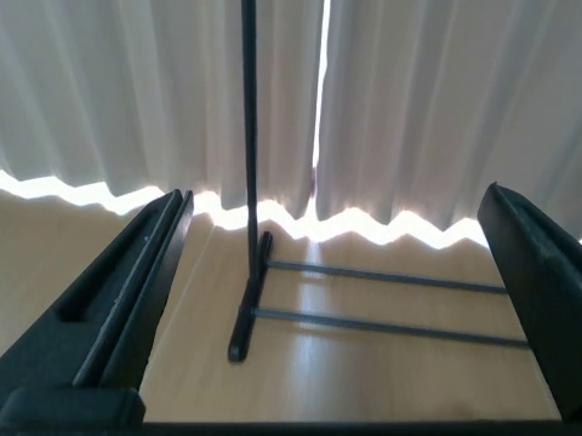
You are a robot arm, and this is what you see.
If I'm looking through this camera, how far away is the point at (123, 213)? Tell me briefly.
Somewhere near 119.7 cm.
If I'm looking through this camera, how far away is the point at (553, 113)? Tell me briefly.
Somewhere near 88.2 cm.
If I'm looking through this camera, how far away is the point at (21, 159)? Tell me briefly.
Somewhere near 123.0 cm.
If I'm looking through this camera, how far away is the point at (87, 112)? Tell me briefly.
Somewhere near 107.2 cm.
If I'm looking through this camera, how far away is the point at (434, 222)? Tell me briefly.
Somewhere near 110.1 cm.
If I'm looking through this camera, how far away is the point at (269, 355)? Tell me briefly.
Somewhere near 84.8 cm.
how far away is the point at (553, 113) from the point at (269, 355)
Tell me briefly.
~85.3 cm
